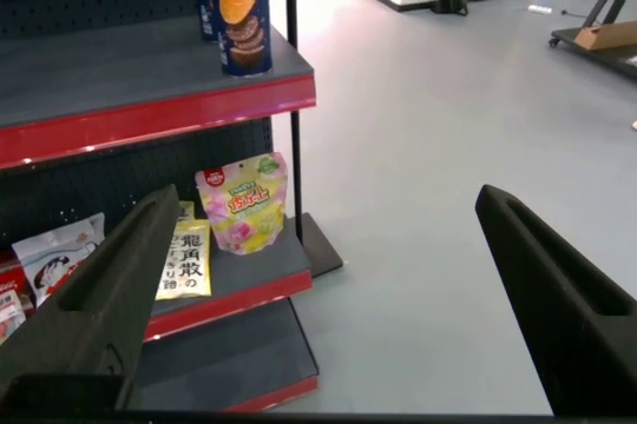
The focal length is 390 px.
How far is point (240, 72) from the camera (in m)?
0.477
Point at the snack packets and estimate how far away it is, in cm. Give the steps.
Pixel: (238, 203)
Opposite edges: (207, 217), (286, 195)
Size in the image = √((286 - 207)² + (217 - 195)²) = 82 px
True size ≈ 16.1 cm
Distance = focal length · true size / size in the image = 390 · 16.1 / 82 = 76.6 cm
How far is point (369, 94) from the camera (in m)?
2.248
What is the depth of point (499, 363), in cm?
118.4
